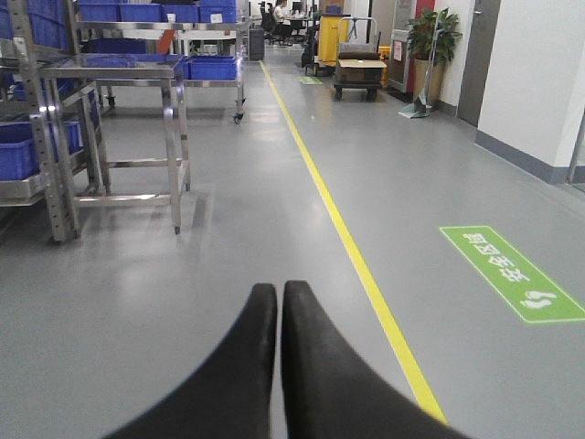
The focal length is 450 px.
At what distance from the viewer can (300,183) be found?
2837 millimetres

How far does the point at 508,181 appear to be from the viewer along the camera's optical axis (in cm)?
293.4

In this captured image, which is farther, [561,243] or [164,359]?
[561,243]

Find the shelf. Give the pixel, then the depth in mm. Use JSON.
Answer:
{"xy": [37, 137], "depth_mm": 1841}

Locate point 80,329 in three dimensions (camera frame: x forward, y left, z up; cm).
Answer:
(153.6, 68.0, -43.8)

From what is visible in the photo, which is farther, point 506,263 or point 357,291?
point 506,263

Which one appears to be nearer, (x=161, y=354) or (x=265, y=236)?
(x=161, y=354)

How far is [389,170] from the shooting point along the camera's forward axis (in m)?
3.099

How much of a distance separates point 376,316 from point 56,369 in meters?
1.048

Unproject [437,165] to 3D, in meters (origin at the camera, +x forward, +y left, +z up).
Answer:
(3.206, -1.092, 0.239)

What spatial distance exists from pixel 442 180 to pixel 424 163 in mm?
347

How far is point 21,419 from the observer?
1.198 metres

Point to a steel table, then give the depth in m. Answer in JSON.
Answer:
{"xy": [110, 66], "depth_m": 1.986}

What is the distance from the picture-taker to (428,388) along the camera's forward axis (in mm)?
1325

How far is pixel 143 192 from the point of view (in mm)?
2641

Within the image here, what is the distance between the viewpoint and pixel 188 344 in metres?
1.478

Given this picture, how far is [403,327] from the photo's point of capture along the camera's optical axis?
1571 millimetres

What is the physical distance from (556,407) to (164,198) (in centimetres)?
168.7

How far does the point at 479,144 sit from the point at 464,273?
2.110 m
